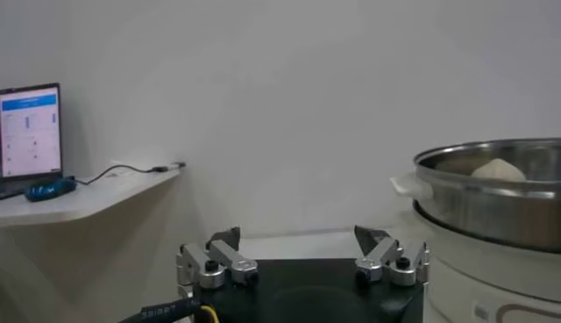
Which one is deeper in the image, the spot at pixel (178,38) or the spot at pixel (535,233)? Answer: spot at pixel (178,38)
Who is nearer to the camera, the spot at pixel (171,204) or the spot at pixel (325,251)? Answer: spot at pixel (325,251)
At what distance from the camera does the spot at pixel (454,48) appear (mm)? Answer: 642
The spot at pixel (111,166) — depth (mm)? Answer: 745
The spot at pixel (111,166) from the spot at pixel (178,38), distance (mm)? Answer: 370
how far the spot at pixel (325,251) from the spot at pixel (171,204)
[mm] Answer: 431
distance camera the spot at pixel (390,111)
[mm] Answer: 681
